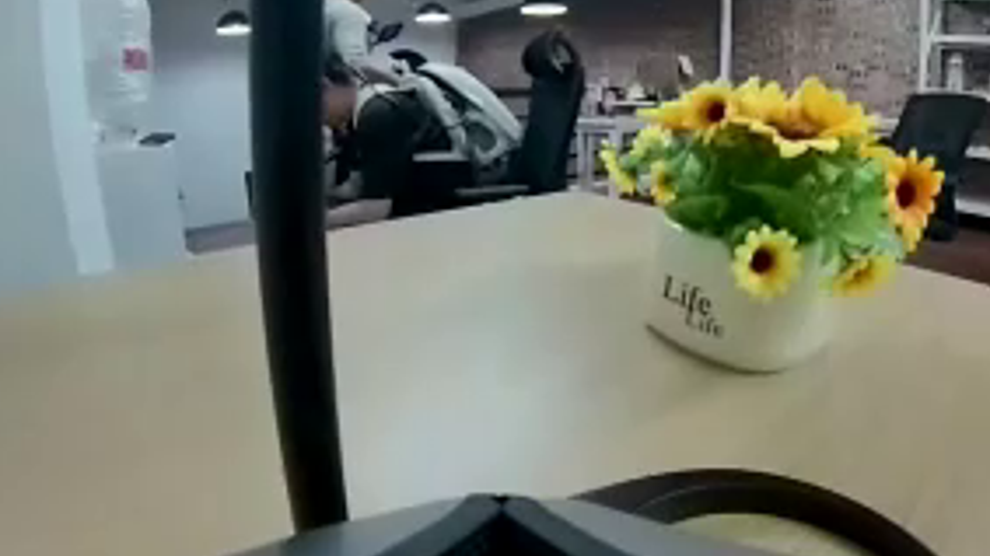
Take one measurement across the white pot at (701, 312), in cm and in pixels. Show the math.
Actual size ≈ 10.9 cm
Opposite edges: (650, 283), (827, 325)
Size in pixels = √((827 − 650)² + (325 − 283)²) = 182 px
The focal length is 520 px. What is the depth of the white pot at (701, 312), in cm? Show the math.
Distance from the camera = focal length × actual size / size in pixels = 520 × 10.9 / 182 = 31.1 cm
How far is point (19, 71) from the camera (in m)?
0.59
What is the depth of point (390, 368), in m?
0.30
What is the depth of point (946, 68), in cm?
329.0
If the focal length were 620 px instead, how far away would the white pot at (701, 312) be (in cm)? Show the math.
Distance from the camera = focal length × actual size / size in pixels = 620 × 10.9 / 182 = 37.1 cm
